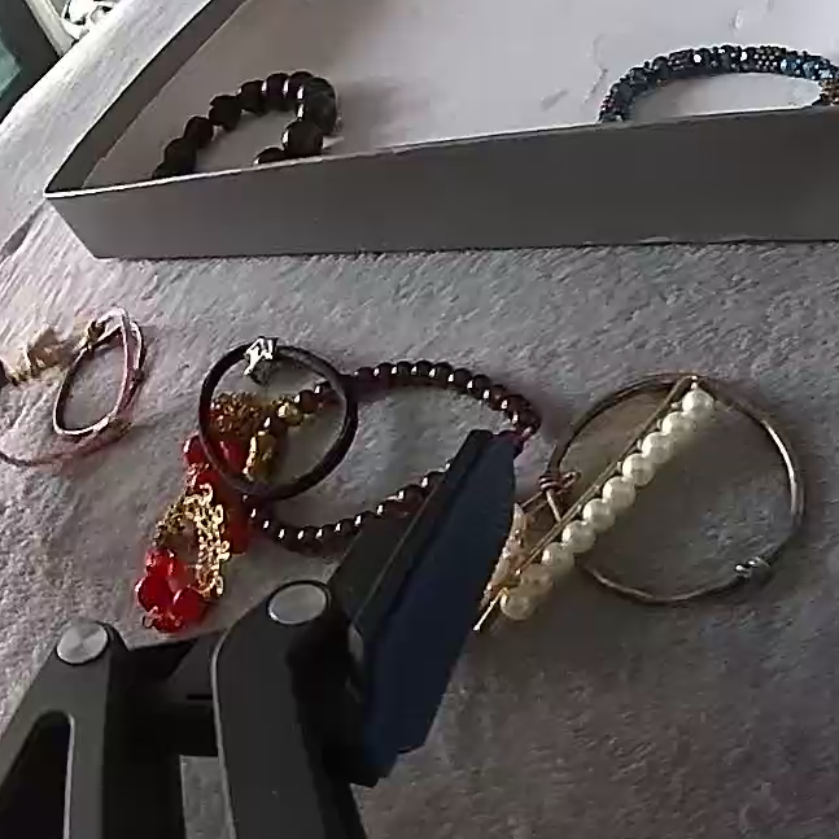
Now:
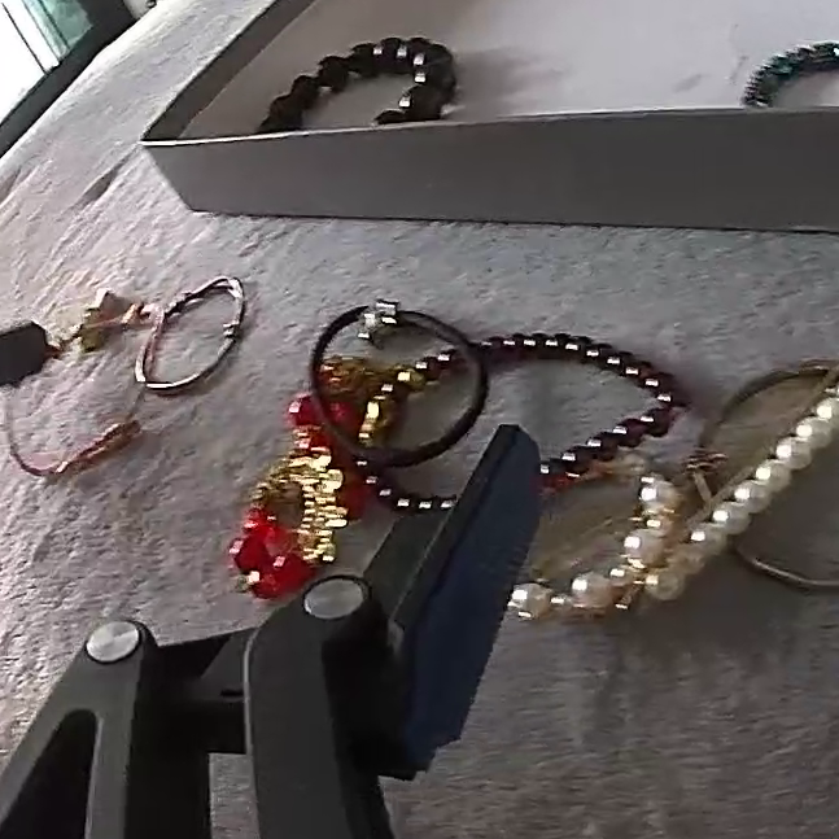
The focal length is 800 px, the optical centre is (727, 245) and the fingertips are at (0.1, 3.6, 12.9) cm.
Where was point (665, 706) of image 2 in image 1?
[522, 724]
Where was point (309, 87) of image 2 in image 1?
[202, 127]
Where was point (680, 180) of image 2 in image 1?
[540, 200]
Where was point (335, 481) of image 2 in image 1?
[219, 517]
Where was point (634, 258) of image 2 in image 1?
[495, 281]
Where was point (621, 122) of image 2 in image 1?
[485, 146]
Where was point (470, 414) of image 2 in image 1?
[341, 445]
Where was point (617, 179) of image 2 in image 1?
[482, 203]
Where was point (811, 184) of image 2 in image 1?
[664, 196]
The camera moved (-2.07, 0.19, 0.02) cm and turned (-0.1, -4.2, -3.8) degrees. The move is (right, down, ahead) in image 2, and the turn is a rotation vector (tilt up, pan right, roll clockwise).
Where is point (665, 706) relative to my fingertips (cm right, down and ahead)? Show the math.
Match in image 1: (522, 724)
Lens distortion: too large to triangulate
Estimated depth ≈ 11.5 cm
Right of the camera ≈ -1.0 cm
Down from the camera ≈ 7.5 cm
From the fingertips = (right, down, depth) - fingertips = (-1.0, 7.5, 11.5) - (0.1, 3.6, 12.9) = (-1.1, 3.9, -1.4) cm
Between the fingers? no
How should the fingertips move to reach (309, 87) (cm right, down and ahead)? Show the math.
Match in image 1: (202, 127)
Lens distortion: too large to triangulate
Estimated depth ≈ 28.0 cm
Right of the camera ≈ -16.5 cm
Down from the camera ≈ -6.2 cm
From the fingertips = (right, down, depth) - fingertips = (-16.5, -6.2, 28.0) - (0.1, 3.6, 12.9) = (-16.6, -9.8, 15.1) cm
Between the fingers? no
